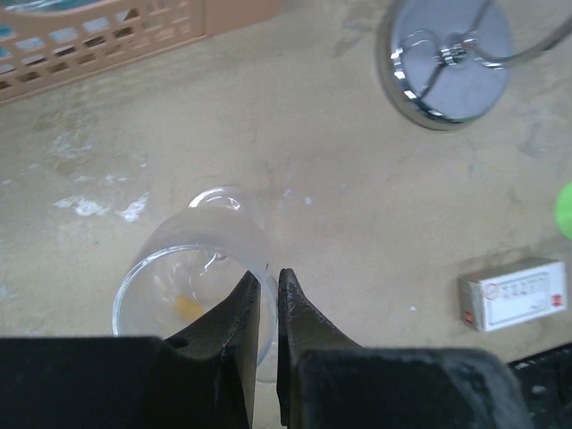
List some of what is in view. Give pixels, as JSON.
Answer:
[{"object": "clear wine glass", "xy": [189, 269]}]

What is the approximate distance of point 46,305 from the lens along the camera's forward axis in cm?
28.8

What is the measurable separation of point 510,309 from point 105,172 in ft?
1.356

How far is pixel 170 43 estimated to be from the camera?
0.288m

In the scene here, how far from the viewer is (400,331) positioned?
1.215ft

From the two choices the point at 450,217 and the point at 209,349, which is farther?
the point at 450,217

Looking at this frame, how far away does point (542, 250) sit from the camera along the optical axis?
40.8 cm

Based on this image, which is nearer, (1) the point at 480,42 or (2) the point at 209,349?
(2) the point at 209,349

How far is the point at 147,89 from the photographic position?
29.5 centimetres

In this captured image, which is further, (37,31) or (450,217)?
(450,217)

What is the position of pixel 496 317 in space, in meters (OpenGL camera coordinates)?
(0.212, -0.103, -0.354)

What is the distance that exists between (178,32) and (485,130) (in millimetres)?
325

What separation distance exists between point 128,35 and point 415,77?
0.252 m

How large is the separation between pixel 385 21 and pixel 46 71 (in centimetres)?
29.9

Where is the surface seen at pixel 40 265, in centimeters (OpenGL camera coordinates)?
(-20.7, -4.0, -28.5)

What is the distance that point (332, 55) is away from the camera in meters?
0.332

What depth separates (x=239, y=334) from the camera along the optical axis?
7.9 cm

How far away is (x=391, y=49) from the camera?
0.328 meters
